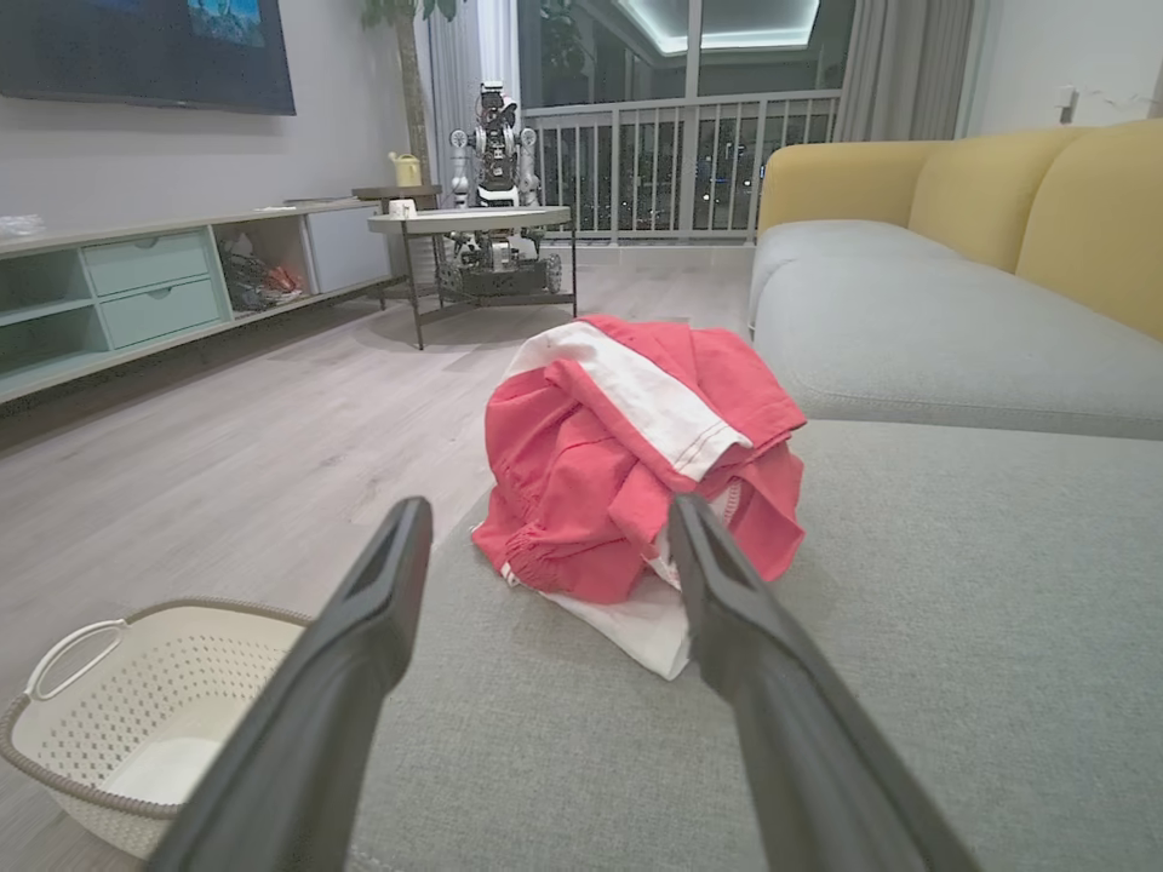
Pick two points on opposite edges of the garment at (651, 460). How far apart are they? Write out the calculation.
Actual size ≈ 19.4 cm
Opposite edges: (562, 604), (731, 333)
Apparent size = √((731 - 562)² + (604 - 333)²) = 319 px
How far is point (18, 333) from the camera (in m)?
1.643
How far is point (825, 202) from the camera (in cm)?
239.1
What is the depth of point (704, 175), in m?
3.317
